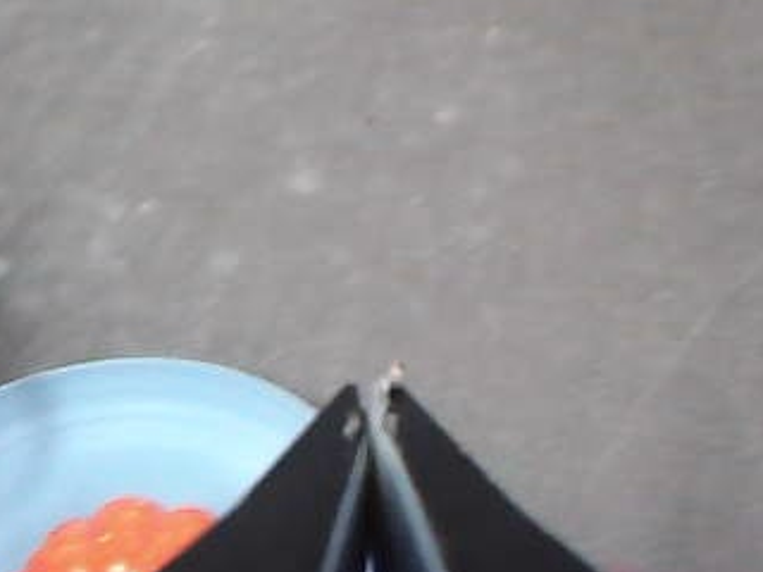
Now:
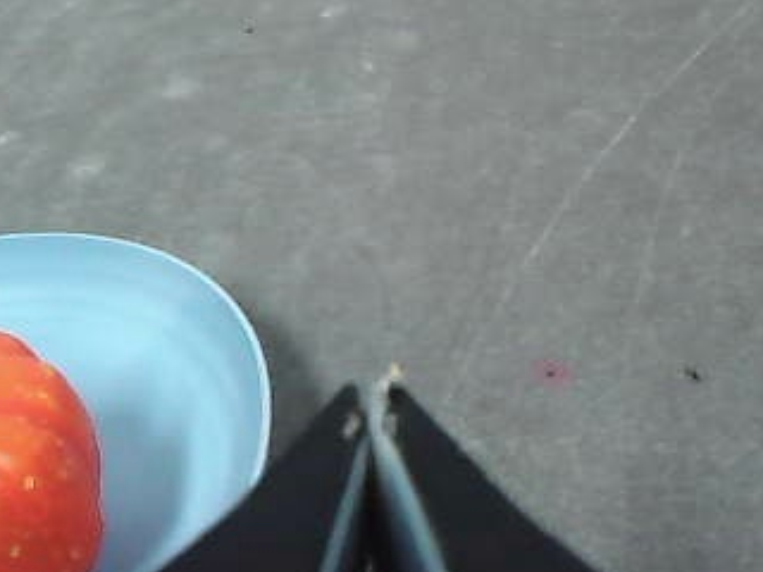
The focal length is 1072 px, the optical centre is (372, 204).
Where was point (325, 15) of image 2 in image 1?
[440, 118]
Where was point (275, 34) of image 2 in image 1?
[392, 132]
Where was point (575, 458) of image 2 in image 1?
out of view
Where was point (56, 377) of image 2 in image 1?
hidden
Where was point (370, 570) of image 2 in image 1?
on the gripper
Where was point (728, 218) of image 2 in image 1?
out of view
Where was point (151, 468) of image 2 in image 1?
out of view
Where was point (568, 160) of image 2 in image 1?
[653, 349]
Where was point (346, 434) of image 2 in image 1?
on the gripper
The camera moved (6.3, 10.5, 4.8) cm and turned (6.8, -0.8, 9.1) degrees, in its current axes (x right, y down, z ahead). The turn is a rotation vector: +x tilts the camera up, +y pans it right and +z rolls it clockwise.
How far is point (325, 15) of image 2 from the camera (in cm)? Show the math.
Match in image 1: (440, 118)
Lens distortion: small
Without the rotation = (440, 118) rotated by (-6.8, 0.8, -9.1) degrees = (450, 234)
Disparity in y = 234 - 15 = 219 px
Pixels from centre = 234 - 204 = 30 px
Depth = (focal length * move down - pixels from centre * move ahead) / disparity = (1072 * 10.5 - 30 * 4.8) / 219 = (11256 - 144) / 219 = 11112 / 219 = 50.7 cm
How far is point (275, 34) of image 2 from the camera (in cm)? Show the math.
Match in image 1: (392, 132)
Lens distortion: small
Without the rotation = (392, 132) rotated by (-6.8, 0.8, -9.1) degrees = (405, 255)
Disparity in y = 255 - 34 = 221 px
Pixels from centre = 255 - 204 = 51 px
Depth = (focal length * move down - pixels from centre * move ahead) / disparity = (1072 * 10.5 - 51 * 4.8) / 221 = (11256 - 244.8) / 221 = 11011.2 / 221 = 49.8 cm
